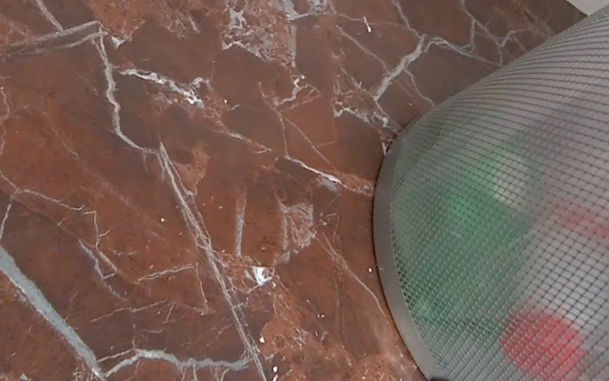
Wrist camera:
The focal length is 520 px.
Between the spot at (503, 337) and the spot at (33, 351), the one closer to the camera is the spot at (33, 351).
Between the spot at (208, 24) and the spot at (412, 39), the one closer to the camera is the spot at (208, 24).
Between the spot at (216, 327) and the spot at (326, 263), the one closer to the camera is the spot at (216, 327).
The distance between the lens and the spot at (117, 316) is 26.7 centimeters.
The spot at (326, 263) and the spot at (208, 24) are 16.0 centimeters apart.
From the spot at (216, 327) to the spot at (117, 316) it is 5.6 centimeters.
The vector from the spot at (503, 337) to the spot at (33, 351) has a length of 23.2 centimeters.
